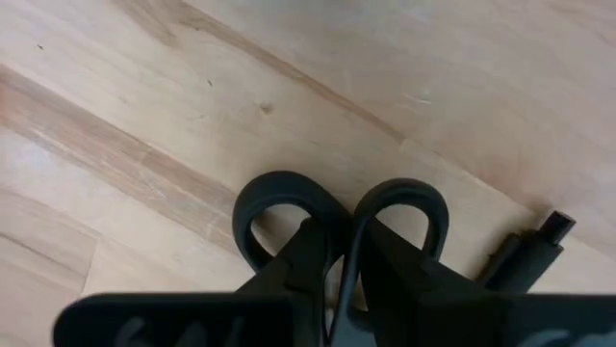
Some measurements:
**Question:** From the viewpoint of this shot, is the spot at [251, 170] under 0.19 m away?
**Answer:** yep

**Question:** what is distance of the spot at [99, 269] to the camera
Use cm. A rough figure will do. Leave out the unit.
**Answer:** 12

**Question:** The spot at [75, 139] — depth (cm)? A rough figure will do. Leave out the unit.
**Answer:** 11

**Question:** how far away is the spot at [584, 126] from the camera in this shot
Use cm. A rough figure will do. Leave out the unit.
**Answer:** 9

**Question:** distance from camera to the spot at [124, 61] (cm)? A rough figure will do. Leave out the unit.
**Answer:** 9

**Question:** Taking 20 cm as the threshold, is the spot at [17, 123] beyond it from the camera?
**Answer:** nope

